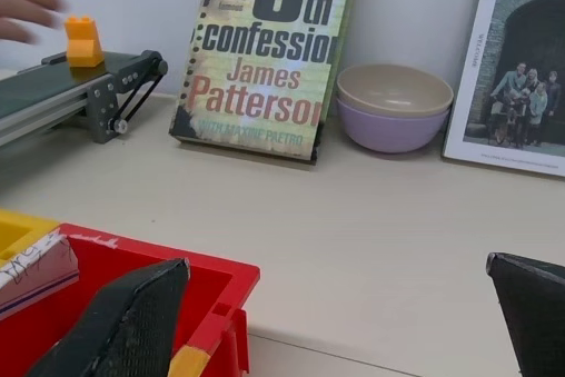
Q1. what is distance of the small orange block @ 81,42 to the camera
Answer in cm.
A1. 52.3

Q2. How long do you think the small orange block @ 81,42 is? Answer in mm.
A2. 56

